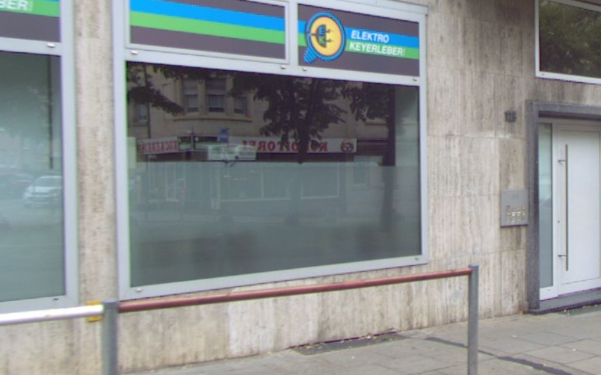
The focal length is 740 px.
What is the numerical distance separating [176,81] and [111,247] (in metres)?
6.49

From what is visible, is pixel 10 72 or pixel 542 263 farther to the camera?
pixel 542 263

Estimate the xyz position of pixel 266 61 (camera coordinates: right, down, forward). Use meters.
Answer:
(-0.28, -1.08, 6.73)

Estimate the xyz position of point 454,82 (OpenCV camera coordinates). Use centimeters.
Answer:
(169, -110, 795)

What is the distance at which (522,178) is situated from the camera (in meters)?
8.54

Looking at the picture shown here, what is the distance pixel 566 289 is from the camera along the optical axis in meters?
9.37

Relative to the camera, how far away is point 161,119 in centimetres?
1205

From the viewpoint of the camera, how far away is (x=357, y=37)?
7275mm

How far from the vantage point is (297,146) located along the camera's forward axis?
37.3 ft

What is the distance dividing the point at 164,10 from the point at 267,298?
2515 mm

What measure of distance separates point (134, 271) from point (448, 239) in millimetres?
3393

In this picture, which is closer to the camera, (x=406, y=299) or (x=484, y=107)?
(x=406, y=299)

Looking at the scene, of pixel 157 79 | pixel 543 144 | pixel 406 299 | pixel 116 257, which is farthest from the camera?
pixel 157 79

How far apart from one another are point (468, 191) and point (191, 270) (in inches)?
127

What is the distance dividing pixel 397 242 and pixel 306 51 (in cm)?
213

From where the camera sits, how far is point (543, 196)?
30.0ft

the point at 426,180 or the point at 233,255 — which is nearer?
the point at 233,255

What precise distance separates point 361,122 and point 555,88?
2584mm

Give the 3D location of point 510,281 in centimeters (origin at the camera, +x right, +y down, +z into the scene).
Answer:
(246, 107, 845)

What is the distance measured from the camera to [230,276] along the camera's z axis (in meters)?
6.55

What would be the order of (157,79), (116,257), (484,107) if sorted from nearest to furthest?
(116,257) < (484,107) < (157,79)

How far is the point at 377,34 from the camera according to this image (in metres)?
7.41

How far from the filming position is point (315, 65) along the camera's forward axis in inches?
275
